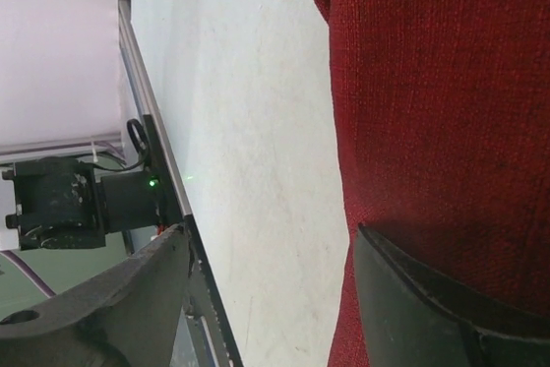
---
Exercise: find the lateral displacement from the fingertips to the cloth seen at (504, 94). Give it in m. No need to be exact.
right: 0.05
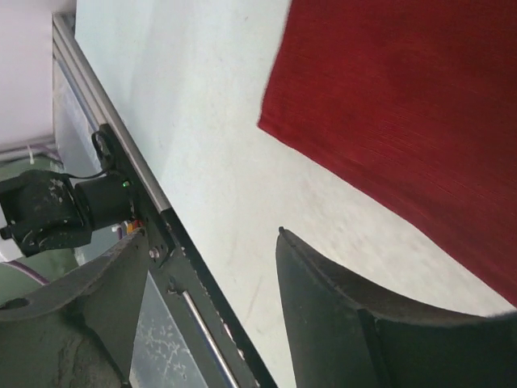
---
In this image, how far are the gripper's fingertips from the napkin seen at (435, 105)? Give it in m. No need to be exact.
0.11
